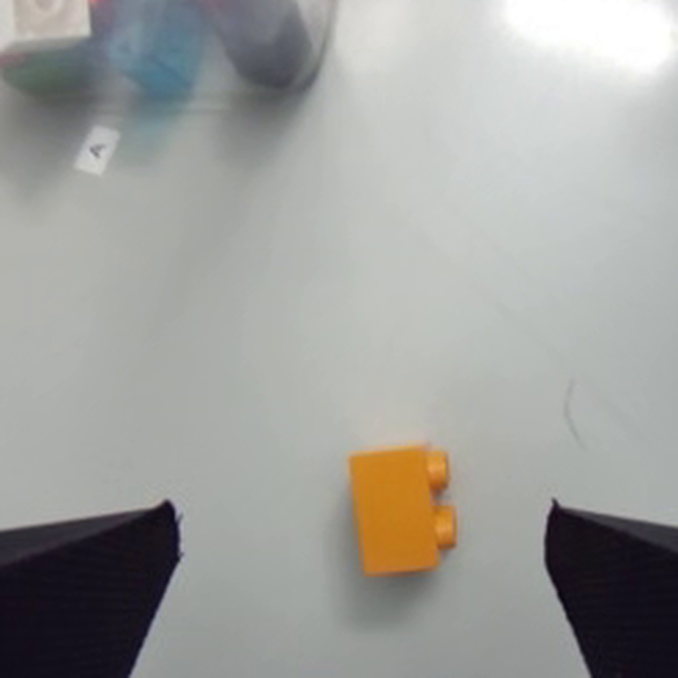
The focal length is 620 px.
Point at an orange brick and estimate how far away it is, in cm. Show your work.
Location: (405, 509)
Edge pixels: (395, 446), (410, 571)
Apparent span = sqrt((410 - 395)^2 + (571 - 446)^2) = 126 px
Physical span ≈ 3.2 cm
Distance = focal length * physical span / apparent span = 620 * 3.2 / 126 = 15.7 cm
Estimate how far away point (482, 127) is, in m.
0.186
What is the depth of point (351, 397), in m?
0.187
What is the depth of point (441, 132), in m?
0.188
